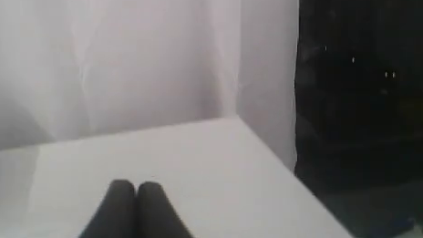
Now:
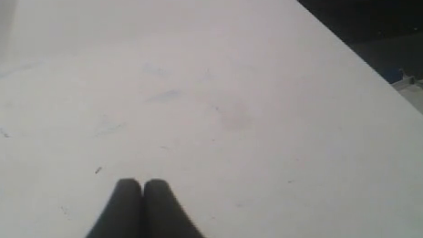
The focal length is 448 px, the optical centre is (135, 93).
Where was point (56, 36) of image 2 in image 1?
[71, 201]
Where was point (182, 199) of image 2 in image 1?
out of view
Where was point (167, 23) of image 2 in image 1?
[172, 189]
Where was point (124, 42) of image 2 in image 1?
hidden
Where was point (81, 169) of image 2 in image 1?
out of view
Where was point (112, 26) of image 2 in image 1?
hidden
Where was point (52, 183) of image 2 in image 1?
out of view
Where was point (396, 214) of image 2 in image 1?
out of view
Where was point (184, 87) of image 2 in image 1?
out of view
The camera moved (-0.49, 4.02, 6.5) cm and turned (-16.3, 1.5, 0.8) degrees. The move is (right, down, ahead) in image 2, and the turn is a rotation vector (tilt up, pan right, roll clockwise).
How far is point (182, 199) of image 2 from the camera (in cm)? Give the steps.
In image 1: out of view, so can't triangulate
Depth by eye: about 31.9 cm
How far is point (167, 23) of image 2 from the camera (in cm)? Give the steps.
In image 1: (172, 189)
Lens distortion: small
Without the rotation = (172, 189) rotated by (16.3, -1.5, -0.8) degrees = (160, 60)
Disparity in y = 60 - 23 = 37 px
Pixels from centre = 60 - 93 = -33 px
Depth = (focal length * move down - pixels from centre * move ahead) / disparity = (448 * 4.02 - (-33) * 6.5) / 37 = (1800.96 - (-214.5)) / 37 = 2015.46 / 37 = 54.5 cm
